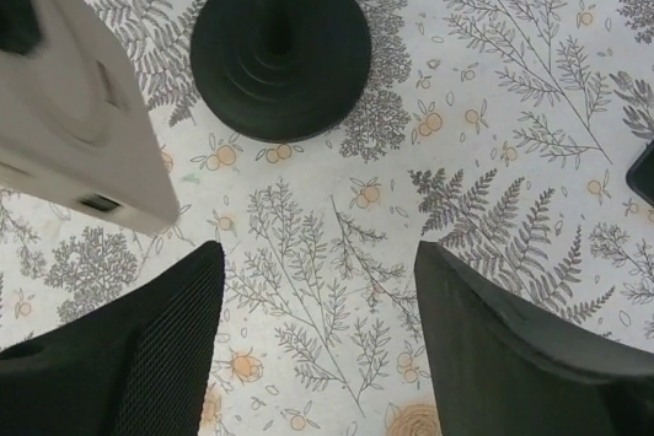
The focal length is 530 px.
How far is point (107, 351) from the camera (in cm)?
7.4
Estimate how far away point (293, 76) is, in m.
0.323
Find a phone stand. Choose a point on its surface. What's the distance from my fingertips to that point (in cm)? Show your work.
Where the fingertips would meet: pixel (320, 254), depth ≈ 14.9 cm
Phone stand: pixel (280, 36), depth ≈ 30.0 cm
Ahead = object depth - fingertip depth = 30.0 - 14.9 = 15.1 cm
Right of the fingertips ≈ -2.3 cm
Down from the fingertips ≈ -10.5 cm
Total distance = √(ahead² + right² + down²) = √(15.1² + (-2.3)² + (-10.5)²) = 18.5 cm
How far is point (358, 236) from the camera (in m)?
0.334
